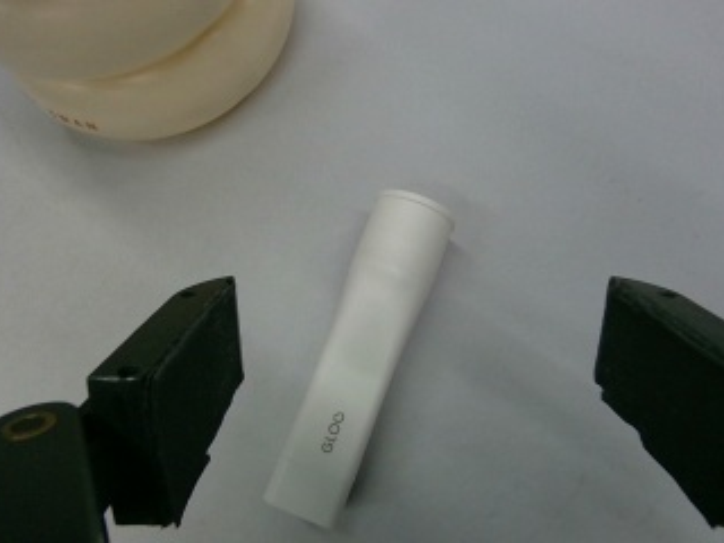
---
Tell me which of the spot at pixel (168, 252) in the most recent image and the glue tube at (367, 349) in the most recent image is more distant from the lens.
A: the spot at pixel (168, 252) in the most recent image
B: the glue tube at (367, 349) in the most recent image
A

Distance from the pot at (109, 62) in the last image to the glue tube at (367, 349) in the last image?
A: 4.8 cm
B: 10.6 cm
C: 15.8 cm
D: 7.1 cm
B

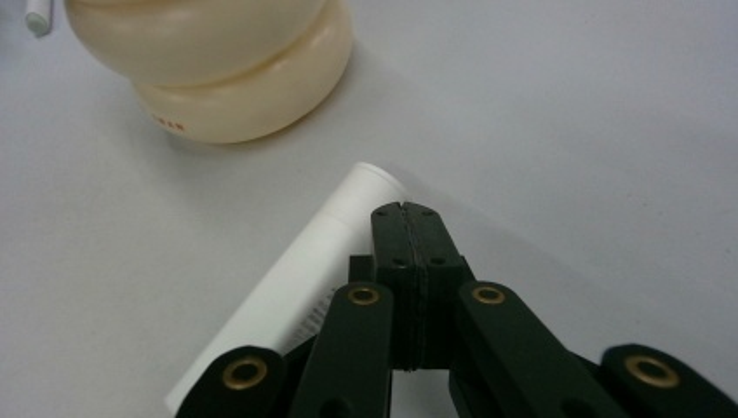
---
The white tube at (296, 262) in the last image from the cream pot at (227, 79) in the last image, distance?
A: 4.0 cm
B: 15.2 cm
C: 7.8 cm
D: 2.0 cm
C

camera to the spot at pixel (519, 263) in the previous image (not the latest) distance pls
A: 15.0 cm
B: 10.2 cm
A

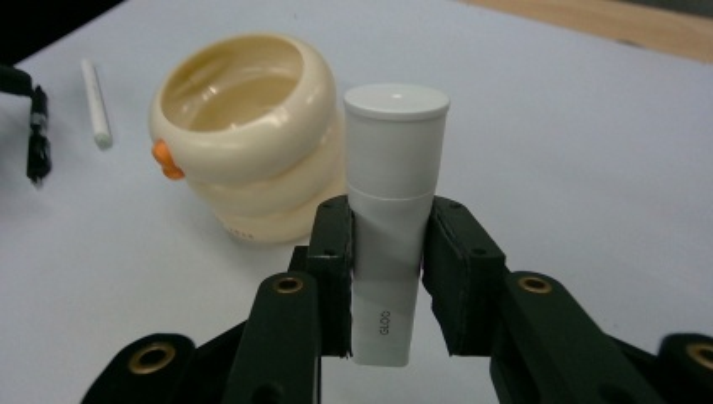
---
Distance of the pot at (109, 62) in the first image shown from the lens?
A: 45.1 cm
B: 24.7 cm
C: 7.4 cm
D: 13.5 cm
D

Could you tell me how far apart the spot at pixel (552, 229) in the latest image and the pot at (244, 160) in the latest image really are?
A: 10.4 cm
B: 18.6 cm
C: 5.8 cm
B

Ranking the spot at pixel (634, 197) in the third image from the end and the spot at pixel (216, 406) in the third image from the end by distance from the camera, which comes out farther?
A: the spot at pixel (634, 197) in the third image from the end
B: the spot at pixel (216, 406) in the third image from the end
A

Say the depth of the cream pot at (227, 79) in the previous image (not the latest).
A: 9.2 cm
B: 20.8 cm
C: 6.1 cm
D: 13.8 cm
D

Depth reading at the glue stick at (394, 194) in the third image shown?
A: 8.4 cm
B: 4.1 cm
A

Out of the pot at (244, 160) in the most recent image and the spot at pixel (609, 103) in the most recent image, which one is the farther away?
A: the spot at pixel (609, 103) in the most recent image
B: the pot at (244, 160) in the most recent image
A

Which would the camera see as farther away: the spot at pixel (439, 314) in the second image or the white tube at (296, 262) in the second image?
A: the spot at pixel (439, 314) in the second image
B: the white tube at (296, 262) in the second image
B

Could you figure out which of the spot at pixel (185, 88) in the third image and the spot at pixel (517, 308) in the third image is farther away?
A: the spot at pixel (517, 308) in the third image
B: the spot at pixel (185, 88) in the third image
B

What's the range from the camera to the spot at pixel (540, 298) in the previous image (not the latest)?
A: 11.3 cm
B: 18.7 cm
A

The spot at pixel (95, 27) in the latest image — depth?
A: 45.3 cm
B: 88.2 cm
A

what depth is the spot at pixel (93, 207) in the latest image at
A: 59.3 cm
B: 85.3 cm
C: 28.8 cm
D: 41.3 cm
C

